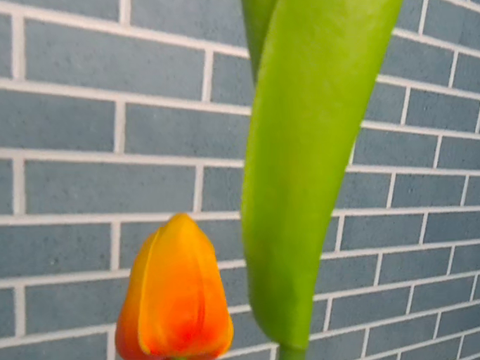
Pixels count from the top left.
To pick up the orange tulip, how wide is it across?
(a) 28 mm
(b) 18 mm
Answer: (a) 28 mm
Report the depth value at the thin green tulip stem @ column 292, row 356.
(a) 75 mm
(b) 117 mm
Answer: (a) 75 mm
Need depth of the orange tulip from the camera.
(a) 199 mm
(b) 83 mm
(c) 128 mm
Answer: (c) 128 mm
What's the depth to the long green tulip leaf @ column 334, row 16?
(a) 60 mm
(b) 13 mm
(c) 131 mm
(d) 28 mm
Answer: (a) 60 mm
